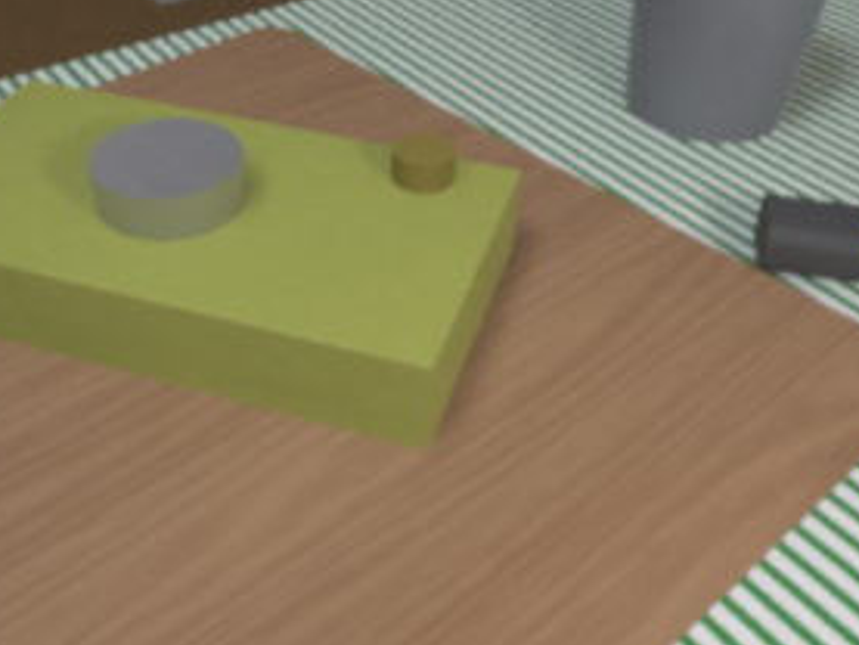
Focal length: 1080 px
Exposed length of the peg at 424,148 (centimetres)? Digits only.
1
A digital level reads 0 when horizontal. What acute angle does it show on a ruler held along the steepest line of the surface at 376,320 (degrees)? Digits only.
0
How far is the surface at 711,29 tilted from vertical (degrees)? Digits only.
2
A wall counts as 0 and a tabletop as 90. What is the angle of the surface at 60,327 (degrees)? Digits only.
0
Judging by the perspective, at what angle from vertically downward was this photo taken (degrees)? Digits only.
50
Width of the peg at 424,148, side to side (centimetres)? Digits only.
2
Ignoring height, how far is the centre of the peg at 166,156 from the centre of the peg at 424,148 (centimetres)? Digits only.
9
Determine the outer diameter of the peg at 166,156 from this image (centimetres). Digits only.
5
